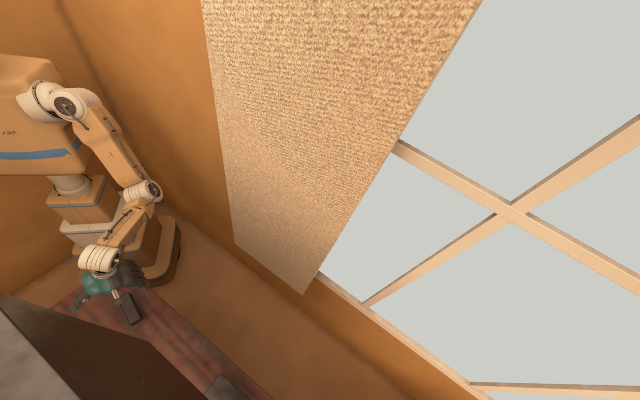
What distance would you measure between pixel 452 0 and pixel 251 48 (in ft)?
1.237

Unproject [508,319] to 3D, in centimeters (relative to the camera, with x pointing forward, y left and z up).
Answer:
(66.5, -54.1, -34.3)

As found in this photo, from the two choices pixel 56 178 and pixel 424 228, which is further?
pixel 56 178

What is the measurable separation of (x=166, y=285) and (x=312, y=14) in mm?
1976

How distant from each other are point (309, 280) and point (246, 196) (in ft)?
1.625

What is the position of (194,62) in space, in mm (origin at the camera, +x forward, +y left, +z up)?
(762, 412, 452)

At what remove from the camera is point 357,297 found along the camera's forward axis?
1103 mm

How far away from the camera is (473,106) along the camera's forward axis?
406 mm

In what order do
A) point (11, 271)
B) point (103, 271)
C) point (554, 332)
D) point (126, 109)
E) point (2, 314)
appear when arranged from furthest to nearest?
point (11, 271)
point (126, 109)
point (103, 271)
point (554, 332)
point (2, 314)

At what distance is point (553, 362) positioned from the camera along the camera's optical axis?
67.2 cm

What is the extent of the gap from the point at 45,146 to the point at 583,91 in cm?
143.8

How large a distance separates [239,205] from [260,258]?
411 millimetres

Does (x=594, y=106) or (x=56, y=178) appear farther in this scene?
(x=56, y=178)

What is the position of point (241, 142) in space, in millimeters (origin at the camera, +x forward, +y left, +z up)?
(717, 243, 178)

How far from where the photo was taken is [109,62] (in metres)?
1.075

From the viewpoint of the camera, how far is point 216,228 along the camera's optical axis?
1734 millimetres

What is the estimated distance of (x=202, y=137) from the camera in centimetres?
103.0

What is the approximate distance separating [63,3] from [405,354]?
229.7 cm

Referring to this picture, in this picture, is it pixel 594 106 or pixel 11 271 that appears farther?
pixel 11 271

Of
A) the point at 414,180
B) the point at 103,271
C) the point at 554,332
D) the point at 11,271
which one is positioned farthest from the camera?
the point at 11,271

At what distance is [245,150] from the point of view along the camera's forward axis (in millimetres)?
732

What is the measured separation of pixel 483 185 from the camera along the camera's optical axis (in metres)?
0.478

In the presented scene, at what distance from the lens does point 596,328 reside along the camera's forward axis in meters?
0.535
